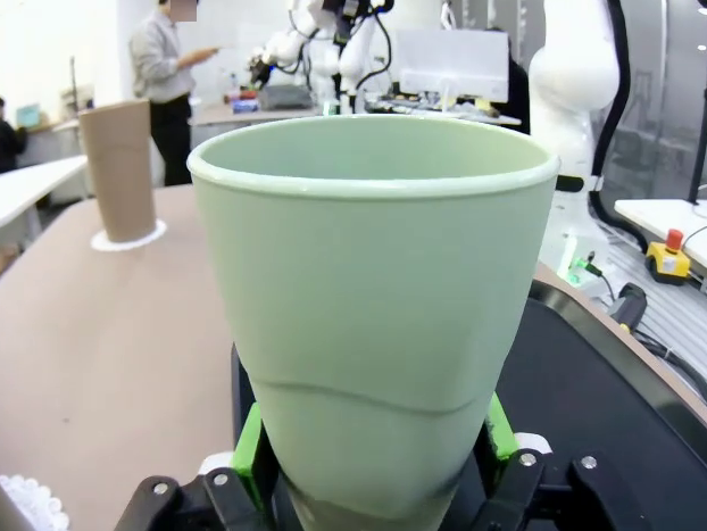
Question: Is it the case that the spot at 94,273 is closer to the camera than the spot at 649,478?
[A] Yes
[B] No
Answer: B

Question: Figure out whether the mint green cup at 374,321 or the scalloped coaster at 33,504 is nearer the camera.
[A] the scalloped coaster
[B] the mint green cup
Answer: B

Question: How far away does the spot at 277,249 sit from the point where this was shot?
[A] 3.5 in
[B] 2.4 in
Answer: B

